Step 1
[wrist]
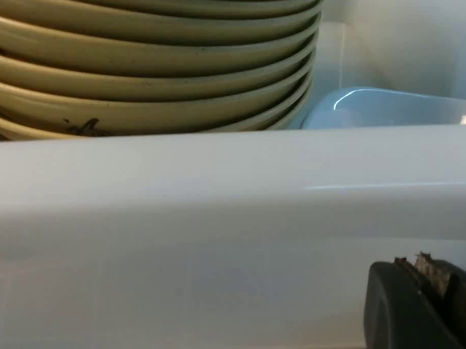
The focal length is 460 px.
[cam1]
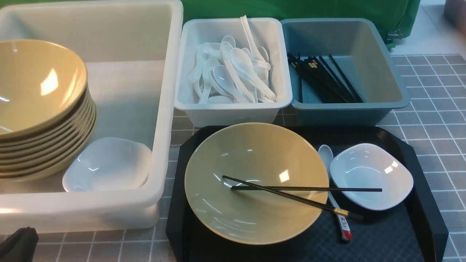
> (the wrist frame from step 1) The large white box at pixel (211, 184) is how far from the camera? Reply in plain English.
About 12.6 cm from the camera.
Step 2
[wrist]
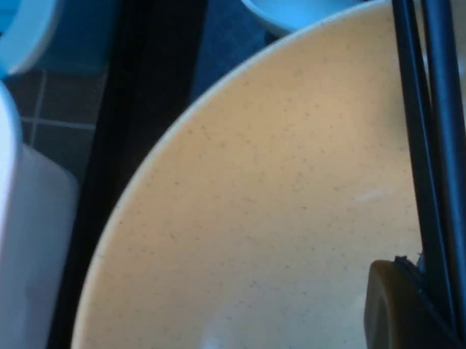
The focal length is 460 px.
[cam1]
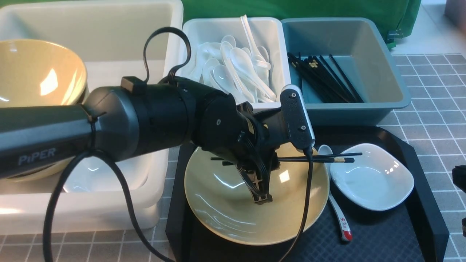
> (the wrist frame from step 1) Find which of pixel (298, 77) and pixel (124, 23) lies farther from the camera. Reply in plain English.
Pixel (298, 77) is further away.
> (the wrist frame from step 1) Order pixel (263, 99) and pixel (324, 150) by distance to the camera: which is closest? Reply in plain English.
Closer: pixel (324, 150)
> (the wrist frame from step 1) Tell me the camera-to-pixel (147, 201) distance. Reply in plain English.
Maybe 12.4 cm.
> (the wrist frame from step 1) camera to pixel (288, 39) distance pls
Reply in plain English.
Looks like 22.8 cm.
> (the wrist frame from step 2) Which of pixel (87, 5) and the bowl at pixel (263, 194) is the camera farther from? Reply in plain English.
Pixel (87, 5), it's more distant.
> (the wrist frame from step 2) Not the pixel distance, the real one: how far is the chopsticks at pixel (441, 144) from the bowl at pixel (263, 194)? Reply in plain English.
8.6 cm or so.
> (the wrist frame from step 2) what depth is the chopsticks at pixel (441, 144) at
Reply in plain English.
The depth is 9.2 cm.
